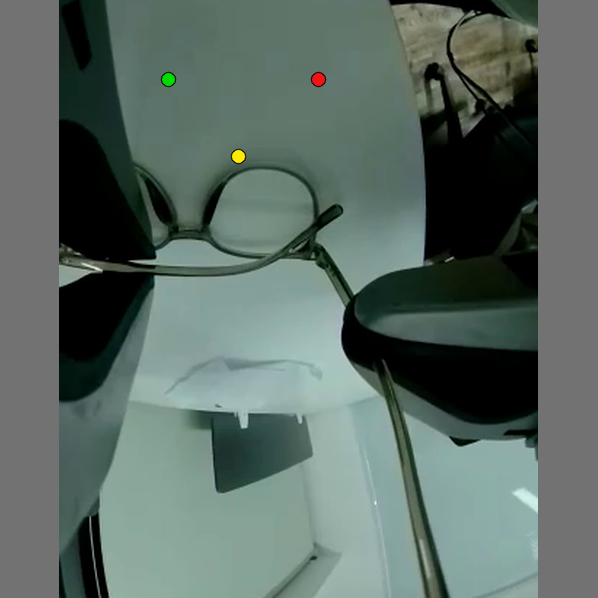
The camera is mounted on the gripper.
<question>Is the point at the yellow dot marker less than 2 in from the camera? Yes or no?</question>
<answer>no</answer>
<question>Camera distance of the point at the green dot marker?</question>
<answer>Around 1.8 in.</answer>
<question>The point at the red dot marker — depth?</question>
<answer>That's 2.3 in.</answer>
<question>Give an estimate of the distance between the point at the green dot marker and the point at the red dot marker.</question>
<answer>Close to 2.2 in.</answer>
